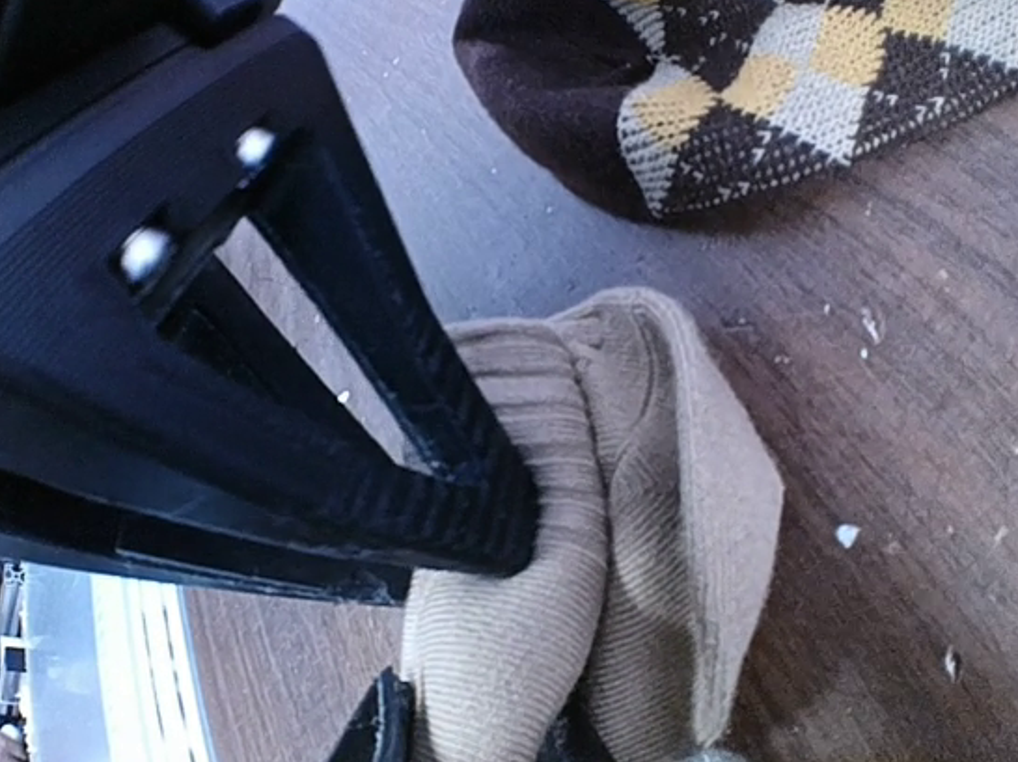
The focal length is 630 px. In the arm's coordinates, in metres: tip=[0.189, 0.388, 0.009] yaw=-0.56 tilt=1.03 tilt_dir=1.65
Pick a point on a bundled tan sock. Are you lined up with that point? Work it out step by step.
Bundled tan sock: at (640, 598)
Where the gripper would land if lowered vertically: (496, 696)
Offset right in the image ≈ 0.031 m
Offset up in the image ≈ 0.017 m
Image right, in the arm's axes = (cos(yaw), sin(yaw)) = (cos(-0.56), sin(-0.56)) = (0.847, -0.531)
Image up, in the arm's axes = (-sin(yaw), cos(yaw)) = (0.531, 0.847)
Move = offset right · image right + offset up · image up = 0.031 · (0.847, -0.531) + 0.017 · (0.531, 0.847) = (0.035, -0.002) m
New position = tip + move = (0.189, 0.388) + (0.035, -0.002) = (0.224, 0.386) m
Length of the move = √(0.035² + (-0.002)²) = 0.035 m
Lined up (within 0.02 m)? 0.035 ≥ 0.02, so no
